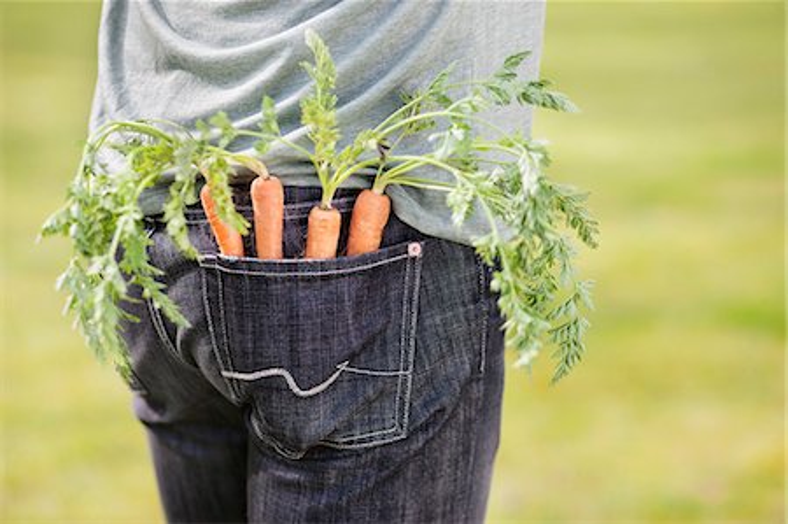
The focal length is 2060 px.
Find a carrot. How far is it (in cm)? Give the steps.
Pixel: (268, 216)
Edge pixels: (267, 177), (268, 258)
Span in pixels = sqrt((268 - 267)**2 + (258 - 177)**2) = 81 px
Physical span ~ 5.8 cm
Distance = focal length * physical span / span in pixels = 2060 * 5.8 / 81 = 147.5 cm
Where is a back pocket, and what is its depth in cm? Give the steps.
Pixel: (317, 344)
Edge pixels: (205, 305), (410, 375)
Span in pixels = sqrt((410 - 205)**2 + (375 - 305)**2) = 217 px
Physical span ~ 15.8 cm
Distance = focal length * physical span / span in pixels = 2060 * 15.8 / 217 = 150.0 cm
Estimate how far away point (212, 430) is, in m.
1.704
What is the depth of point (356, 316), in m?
1.501
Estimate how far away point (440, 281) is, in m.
1.538
